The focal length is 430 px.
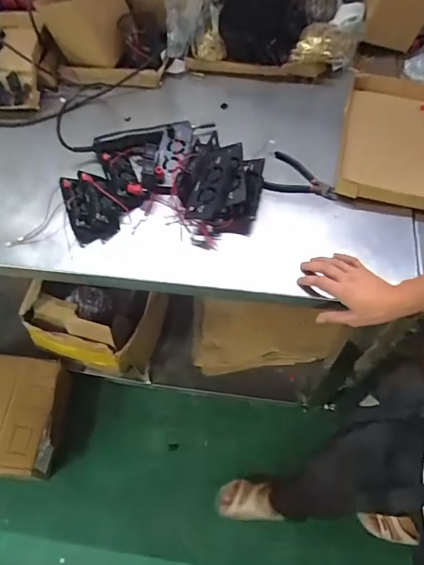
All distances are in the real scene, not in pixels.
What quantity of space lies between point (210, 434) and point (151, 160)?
0.909 meters

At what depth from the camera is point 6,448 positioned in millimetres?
1189

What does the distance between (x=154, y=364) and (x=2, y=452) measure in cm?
55.4

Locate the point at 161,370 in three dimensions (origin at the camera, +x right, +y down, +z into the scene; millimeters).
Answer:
(-183, 319, 1553)

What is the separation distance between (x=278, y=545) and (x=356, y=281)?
3.128 ft

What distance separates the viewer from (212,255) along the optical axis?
753mm

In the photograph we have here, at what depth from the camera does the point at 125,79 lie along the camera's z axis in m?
0.939

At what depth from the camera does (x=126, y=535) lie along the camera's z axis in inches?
50.06

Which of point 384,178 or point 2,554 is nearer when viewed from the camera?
point 384,178

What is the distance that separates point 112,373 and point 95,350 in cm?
14.9

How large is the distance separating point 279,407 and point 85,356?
0.633m

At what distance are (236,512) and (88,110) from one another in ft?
3.654

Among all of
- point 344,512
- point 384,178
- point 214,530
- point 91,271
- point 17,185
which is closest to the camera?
point 91,271

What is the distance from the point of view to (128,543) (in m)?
1.255

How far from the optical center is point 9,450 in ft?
3.909

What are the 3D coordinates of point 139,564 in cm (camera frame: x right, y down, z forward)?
(-20.8, 81.3, 122.7)

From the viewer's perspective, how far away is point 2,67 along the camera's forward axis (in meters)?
0.916

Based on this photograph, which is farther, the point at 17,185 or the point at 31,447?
the point at 31,447

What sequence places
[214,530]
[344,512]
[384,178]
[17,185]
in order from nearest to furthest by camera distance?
1. [17,185]
2. [384,178]
3. [344,512]
4. [214,530]

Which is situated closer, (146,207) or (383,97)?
(146,207)

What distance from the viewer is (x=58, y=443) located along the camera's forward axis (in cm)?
136.2

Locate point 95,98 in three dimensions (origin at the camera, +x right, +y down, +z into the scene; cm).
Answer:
(-25.3, -39.8, 92.2)

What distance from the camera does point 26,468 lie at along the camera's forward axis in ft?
3.912
